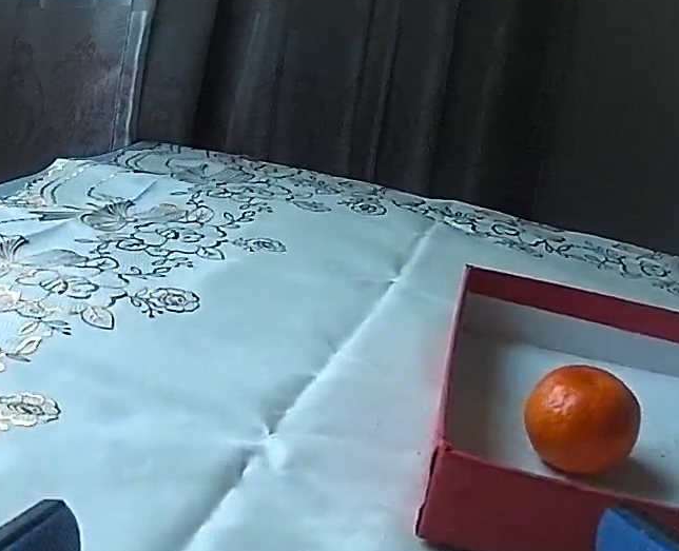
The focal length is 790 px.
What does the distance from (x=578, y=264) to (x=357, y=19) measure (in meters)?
0.47

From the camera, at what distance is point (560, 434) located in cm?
27.3

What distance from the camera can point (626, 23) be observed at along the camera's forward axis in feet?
4.02

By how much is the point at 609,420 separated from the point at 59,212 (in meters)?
0.37

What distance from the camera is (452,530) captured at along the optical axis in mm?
229

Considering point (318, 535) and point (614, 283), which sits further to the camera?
point (614, 283)

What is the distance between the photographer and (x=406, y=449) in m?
0.29

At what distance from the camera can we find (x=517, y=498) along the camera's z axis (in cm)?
22.0

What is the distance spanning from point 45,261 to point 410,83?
0.69 metres

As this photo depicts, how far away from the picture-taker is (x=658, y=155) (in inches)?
48.36

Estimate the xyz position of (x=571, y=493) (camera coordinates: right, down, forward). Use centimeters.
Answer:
(6.7, 6.2, 21.4)

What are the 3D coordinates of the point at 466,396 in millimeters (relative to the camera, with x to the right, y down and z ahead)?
(54, 51, 327)

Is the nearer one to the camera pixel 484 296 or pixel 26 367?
pixel 26 367

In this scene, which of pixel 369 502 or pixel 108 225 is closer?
pixel 369 502

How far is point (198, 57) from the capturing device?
0.75 meters

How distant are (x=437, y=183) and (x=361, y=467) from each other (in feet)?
3.35

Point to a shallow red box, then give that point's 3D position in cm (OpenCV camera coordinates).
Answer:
(509, 508), at (5.0, 6.8, 22.1)

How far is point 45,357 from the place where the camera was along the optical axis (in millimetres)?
308
